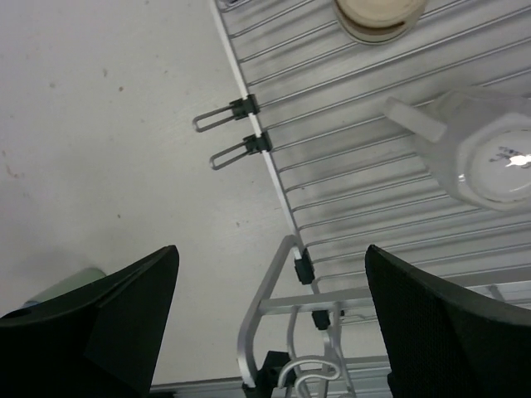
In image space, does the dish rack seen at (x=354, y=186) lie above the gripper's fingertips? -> Yes.
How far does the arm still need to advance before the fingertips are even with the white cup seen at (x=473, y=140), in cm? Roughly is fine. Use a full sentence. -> Along the gripper's pointing direction, the white cup seen at (x=473, y=140) lies ahead of the fingertips by 8 cm.
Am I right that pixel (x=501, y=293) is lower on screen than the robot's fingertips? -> Yes.
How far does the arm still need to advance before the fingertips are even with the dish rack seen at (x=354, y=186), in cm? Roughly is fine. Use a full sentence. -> Along the gripper's pointing direction, the dish rack seen at (x=354, y=186) lies ahead of the fingertips by 18 cm.
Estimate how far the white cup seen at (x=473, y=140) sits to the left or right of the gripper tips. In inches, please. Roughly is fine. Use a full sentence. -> To be in line with the white cup seen at (x=473, y=140), the fingertips should slide 5 in to the right.
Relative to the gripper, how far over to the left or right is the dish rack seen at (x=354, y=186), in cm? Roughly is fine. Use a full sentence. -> The side offset from the fingertips to the dish rack seen at (x=354, y=186) works out to 10 cm to the right.
